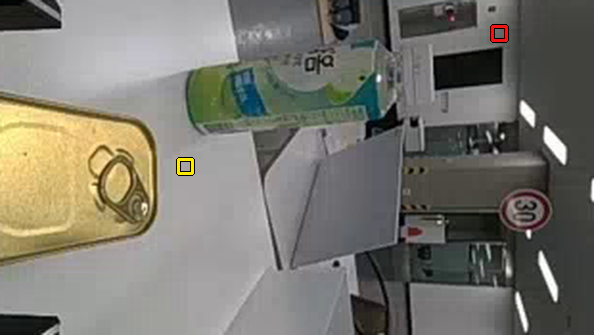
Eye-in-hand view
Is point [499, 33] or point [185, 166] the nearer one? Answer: Point [185, 166]
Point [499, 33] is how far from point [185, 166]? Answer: About 11.14 metres
